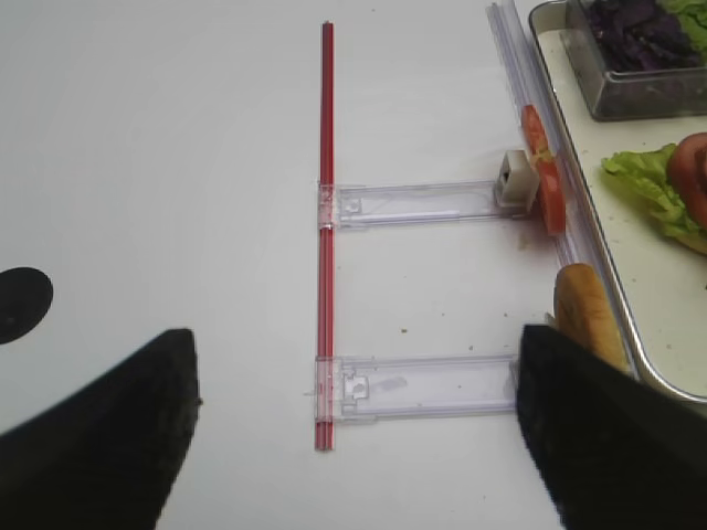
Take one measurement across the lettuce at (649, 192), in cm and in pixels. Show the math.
Actual size: about 5.9 cm
Edges: (637, 152), (660, 230)
Apparent size = sqrt((660 - 637)^2 + (230 - 152)^2) = 81 px
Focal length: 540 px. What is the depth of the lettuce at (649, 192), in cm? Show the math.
Depth = focal length * actual size / apparent size = 540 * 5.9 / 81 = 39.3 cm
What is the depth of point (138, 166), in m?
0.443
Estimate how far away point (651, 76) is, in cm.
40.5
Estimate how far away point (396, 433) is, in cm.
31.7
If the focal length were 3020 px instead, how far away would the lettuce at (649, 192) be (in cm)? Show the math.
Depth = focal length * actual size / apparent size = 3020 * 5.9 / 81 = 220.0 cm
